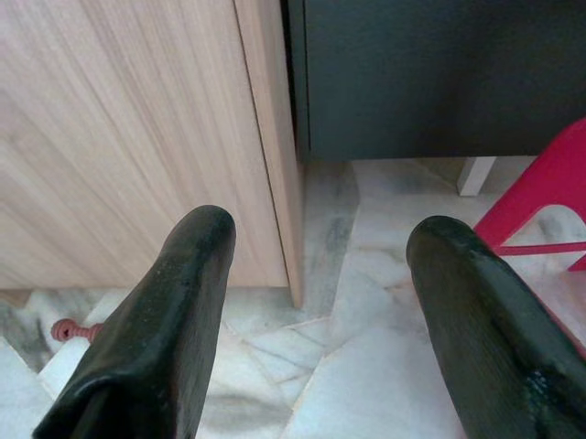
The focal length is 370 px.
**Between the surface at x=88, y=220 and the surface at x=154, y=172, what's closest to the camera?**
The surface at x=154, y=172.

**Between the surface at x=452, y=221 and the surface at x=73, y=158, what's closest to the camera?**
The surface at x=452, y=221.

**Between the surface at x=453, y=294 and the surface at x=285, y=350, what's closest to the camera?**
The surface at x=453, y=294.

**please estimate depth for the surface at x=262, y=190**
Around 0.419 m.

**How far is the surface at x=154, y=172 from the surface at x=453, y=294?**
Around 0.376 m.

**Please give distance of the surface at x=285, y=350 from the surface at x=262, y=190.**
Around 0.352 m.

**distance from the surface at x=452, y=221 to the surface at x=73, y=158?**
Around 0.403 m.

